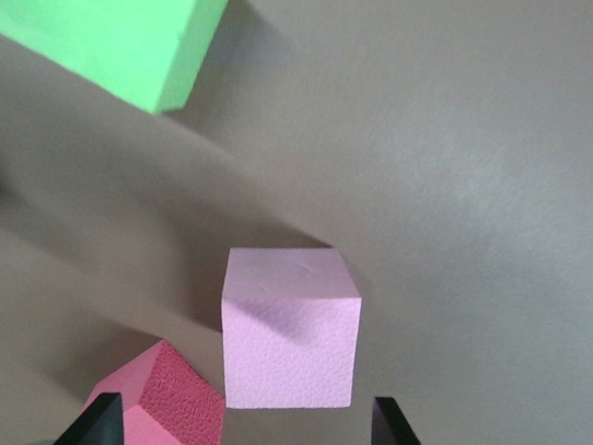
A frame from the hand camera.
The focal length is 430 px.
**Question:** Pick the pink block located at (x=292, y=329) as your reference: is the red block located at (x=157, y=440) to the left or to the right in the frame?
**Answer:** left

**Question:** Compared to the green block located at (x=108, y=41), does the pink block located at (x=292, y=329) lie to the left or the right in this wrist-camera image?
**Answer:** right

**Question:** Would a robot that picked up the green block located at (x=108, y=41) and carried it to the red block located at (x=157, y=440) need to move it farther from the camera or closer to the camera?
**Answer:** farther

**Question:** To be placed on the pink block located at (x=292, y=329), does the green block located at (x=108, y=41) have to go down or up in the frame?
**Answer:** down

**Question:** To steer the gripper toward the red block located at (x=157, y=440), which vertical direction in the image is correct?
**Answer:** down

